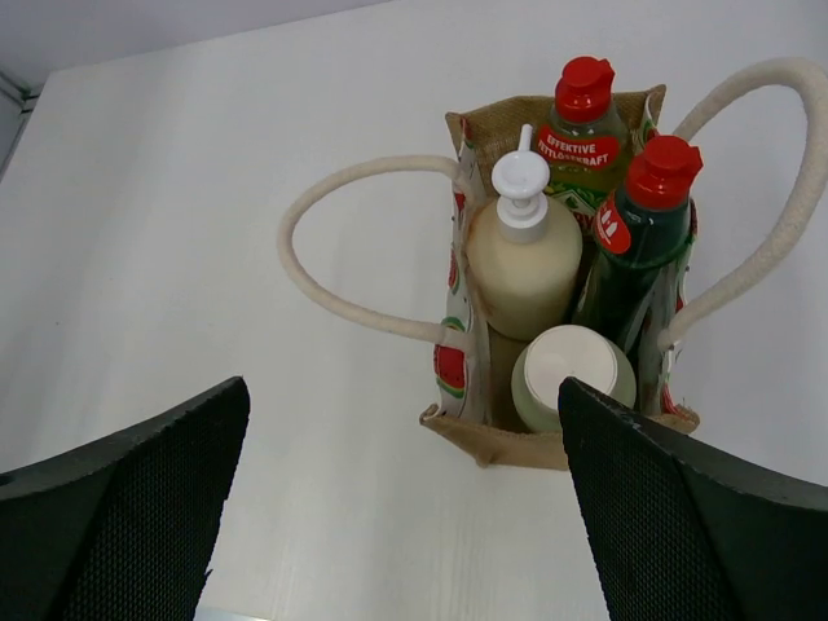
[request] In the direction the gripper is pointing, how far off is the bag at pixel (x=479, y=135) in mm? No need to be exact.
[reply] 241
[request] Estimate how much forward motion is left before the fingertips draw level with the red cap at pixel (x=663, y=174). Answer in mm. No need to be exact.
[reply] 119
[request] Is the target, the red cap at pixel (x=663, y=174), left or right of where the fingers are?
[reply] right
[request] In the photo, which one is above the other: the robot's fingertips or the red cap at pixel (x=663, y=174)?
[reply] the red cap at pixel (x=663, y=174)
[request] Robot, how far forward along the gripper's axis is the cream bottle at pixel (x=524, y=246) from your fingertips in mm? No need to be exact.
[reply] 157
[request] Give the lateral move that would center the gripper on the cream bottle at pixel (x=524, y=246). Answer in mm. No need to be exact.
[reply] 74 right
